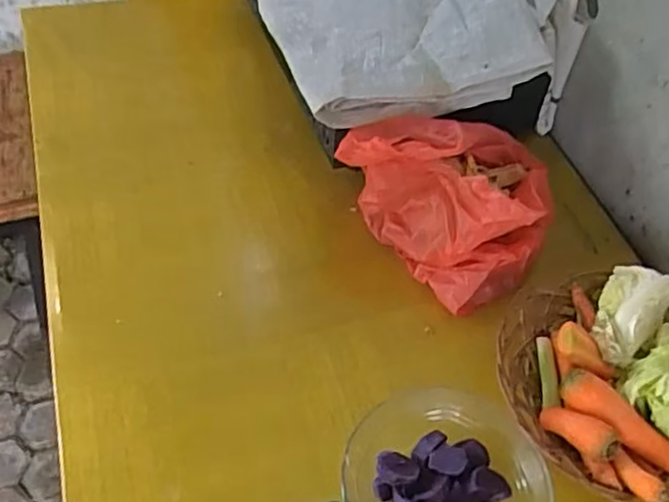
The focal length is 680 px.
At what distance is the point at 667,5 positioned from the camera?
1.989 feet

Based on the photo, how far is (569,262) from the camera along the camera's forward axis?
69.5 cm

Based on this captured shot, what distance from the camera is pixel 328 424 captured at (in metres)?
0.596

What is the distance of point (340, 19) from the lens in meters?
0.699

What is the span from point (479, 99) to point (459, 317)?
23.0 cm

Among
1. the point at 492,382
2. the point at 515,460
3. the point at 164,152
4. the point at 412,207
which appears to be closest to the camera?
the point at 515,460

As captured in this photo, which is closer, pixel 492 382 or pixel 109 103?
pixel 492 382

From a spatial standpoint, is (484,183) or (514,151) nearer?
(484,183)

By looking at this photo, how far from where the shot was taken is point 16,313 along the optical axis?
5.010 feet

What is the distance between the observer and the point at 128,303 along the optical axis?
0.651 meters

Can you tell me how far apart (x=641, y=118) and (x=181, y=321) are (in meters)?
0.505

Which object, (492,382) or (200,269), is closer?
(492,382)

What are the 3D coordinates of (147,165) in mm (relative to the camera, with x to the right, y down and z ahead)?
(-209, -95, 766)

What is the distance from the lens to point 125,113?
2.725 feet

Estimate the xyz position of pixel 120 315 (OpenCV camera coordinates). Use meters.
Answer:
(-0.200, 0.061, 0.645)

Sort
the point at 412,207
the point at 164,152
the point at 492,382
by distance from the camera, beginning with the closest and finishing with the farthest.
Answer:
the point at 492,382
the point at 412,207
the point at 164,152

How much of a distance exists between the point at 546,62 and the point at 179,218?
1.346ft

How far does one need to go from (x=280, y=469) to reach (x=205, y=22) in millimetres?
615

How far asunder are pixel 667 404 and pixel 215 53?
671 millimetres

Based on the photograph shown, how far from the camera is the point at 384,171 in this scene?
2.105ft

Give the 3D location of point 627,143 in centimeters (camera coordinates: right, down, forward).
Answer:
(31.5, -11.6, 71.6)

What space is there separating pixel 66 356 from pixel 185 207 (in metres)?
0.196

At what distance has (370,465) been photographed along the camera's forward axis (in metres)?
0.534
